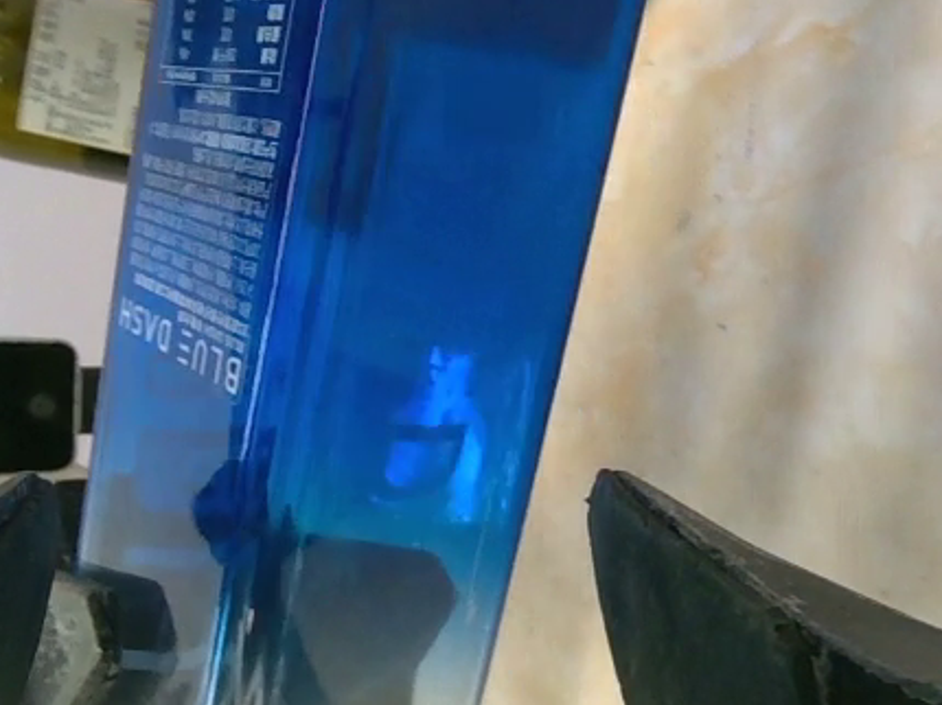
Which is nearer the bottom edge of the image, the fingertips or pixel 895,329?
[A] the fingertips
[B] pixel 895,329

[A]

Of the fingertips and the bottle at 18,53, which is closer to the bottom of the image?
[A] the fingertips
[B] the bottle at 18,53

[A]

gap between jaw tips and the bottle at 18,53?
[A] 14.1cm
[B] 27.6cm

[B]

